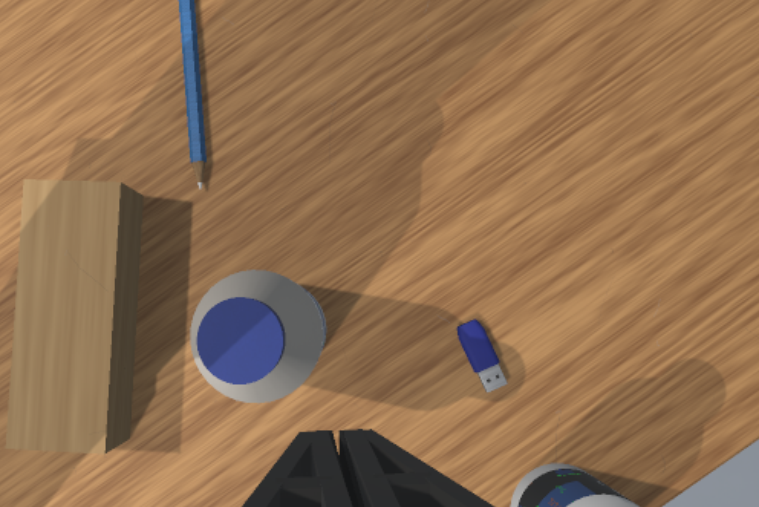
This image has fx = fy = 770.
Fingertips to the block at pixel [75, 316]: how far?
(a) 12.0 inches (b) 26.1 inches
(a) 12.0 inches
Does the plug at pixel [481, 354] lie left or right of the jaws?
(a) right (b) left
(a) right
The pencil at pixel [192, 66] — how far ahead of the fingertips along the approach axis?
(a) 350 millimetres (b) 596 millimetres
(a) 350 millimetres
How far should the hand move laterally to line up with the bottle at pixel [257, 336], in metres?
0.011 metres left
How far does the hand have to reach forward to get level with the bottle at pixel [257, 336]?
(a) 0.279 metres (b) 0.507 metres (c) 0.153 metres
(c) 0.153 metres
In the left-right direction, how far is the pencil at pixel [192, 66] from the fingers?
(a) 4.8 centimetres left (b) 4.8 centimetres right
(a) 4.8 centimetres left
